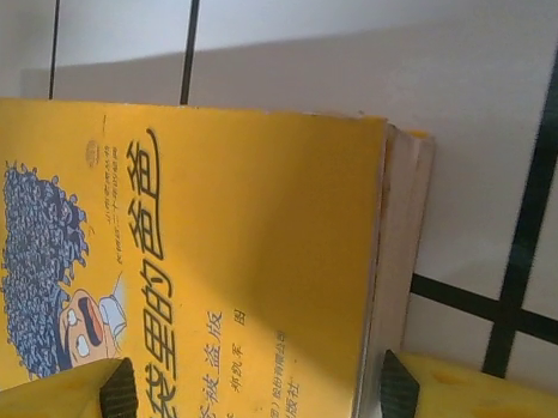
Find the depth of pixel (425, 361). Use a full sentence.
Judging by eye, pixel (425, 361) is 8.6 centimeters from the camera.
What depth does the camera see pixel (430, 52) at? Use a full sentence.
From where the picture was taken, pixel (430, 52) is about 9.4 centimeters away.
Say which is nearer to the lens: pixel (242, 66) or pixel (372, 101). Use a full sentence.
Pixel (242, 66) and pixel (372, 101) differ in depth, and the closer of them is pixel (372, 101).
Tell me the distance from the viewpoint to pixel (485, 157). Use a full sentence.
From the viewpoint of this photo, pixel (485, 157) is 8.7 centimeters away.
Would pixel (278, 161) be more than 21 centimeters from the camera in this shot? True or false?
false
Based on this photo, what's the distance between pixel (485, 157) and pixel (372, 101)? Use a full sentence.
The real-world distance between pixel (485, 157) and pixel (372, 101) is approximately 2.6 centimeters.
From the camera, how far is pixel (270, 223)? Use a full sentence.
The distance from the camera to pixel (270, 223) is 9.5 centimeters.
